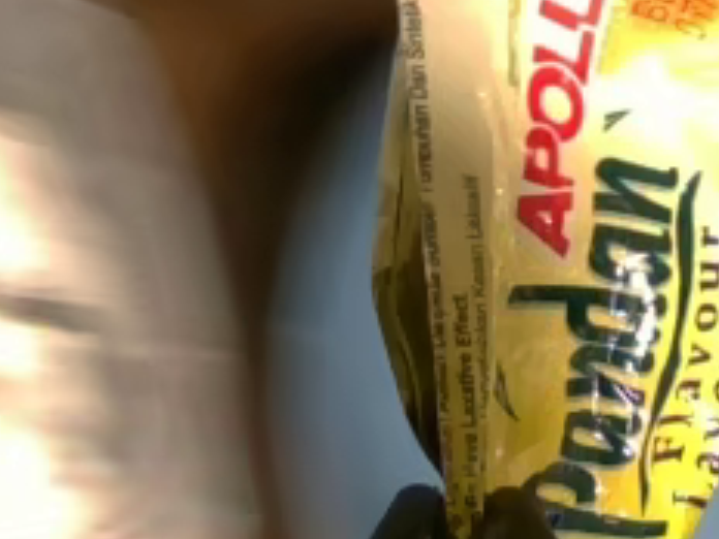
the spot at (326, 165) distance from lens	25.5 centimeters
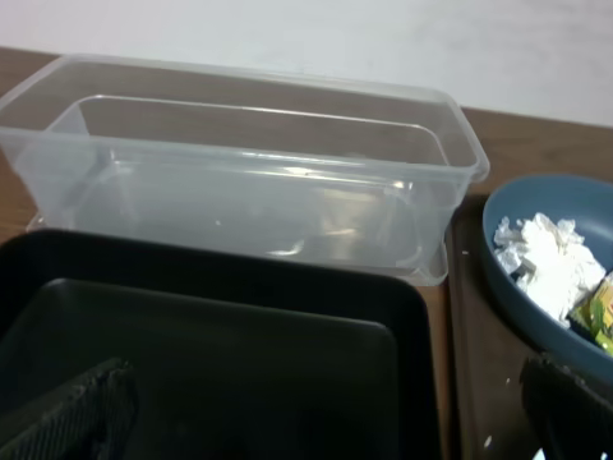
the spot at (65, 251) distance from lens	28.5 centimeters
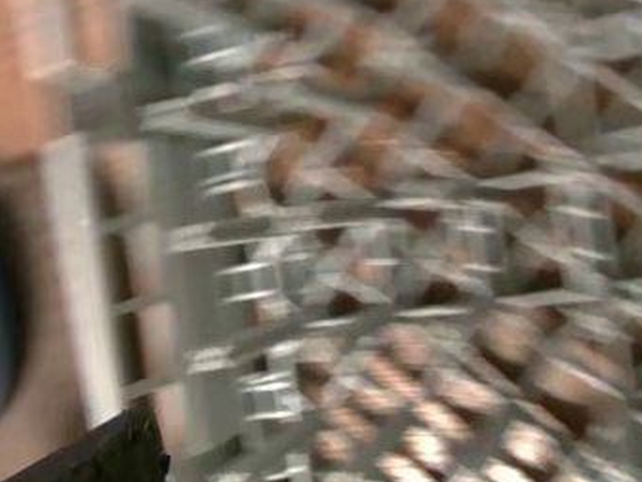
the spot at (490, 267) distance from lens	28.5 centimeters
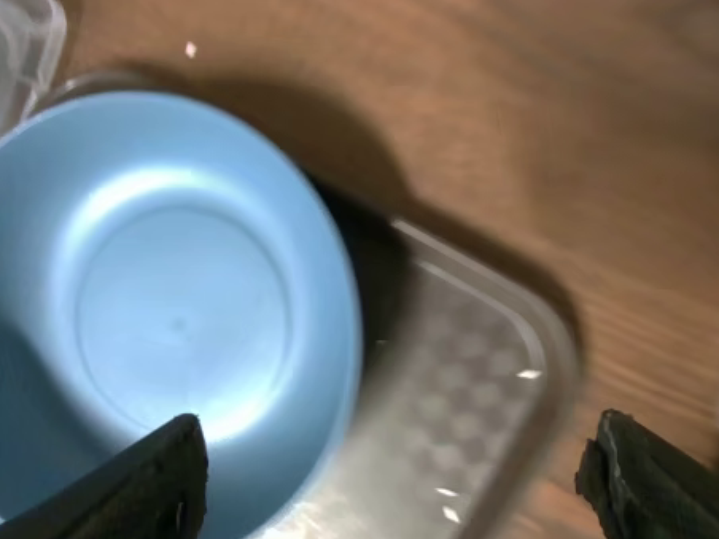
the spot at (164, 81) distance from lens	27.1 centimeters
